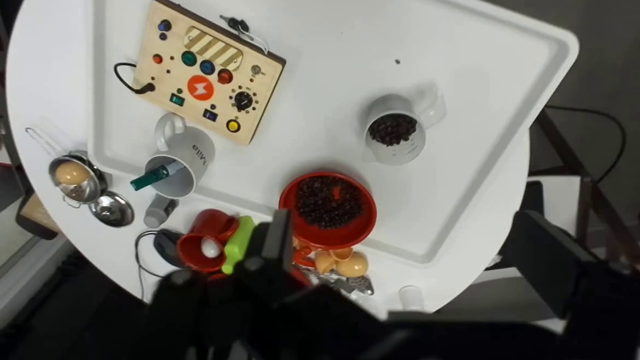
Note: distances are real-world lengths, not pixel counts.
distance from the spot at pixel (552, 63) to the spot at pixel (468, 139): 15.4 centimetres
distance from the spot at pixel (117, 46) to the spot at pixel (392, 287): 66.6 centimetres
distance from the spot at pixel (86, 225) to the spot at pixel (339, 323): 90.4 centimetres
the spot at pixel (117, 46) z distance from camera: 62.0 centimetres
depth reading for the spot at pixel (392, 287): 83.4 centimetres
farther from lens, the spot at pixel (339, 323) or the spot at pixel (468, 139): the spot at pixel (468, 139)
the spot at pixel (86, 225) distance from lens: 84.3 centimetres
